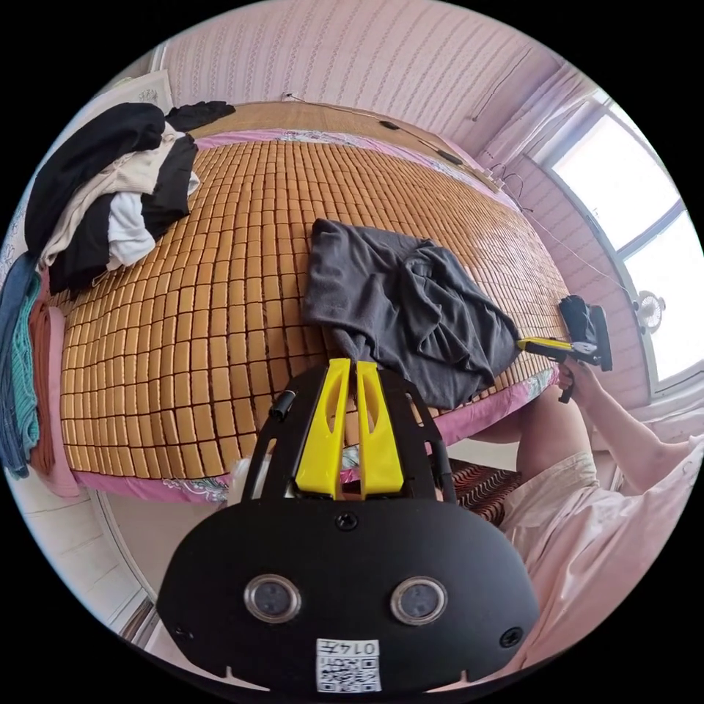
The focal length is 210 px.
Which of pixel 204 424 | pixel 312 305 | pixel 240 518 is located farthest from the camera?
pixel 312 305

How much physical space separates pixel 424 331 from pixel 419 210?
0.40 m

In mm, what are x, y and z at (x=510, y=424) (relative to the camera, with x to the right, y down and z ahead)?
(509, 213, 544)

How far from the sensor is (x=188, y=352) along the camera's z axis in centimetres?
21.2

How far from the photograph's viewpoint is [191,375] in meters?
0.21

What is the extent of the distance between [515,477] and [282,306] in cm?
60.8

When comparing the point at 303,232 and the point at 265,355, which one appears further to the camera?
the point at 303,232

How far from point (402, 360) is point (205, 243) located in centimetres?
37.6

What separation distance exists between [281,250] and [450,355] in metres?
0.31

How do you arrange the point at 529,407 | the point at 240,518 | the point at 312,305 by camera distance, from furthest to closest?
the point at 529,407, the point at 312,305, the point at 240,518

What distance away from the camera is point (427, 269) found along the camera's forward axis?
1.097 feet

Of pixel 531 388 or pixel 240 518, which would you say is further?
pixel 531 388

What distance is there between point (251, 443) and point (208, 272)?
25.0cm

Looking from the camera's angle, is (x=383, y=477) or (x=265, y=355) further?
(x=265, y=355)

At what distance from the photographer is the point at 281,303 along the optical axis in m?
0.27

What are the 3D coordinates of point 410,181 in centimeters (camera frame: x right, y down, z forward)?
(17.7, -56.4, 49.9)

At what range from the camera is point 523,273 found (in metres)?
0.55

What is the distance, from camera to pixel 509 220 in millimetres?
707

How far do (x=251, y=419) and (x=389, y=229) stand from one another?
428 mm

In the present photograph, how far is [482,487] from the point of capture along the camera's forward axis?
374mm

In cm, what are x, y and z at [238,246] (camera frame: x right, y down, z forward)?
(-18.9, -18.4, 27.6)

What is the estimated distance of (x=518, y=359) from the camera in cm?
39.5

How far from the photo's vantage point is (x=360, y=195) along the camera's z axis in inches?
15.74
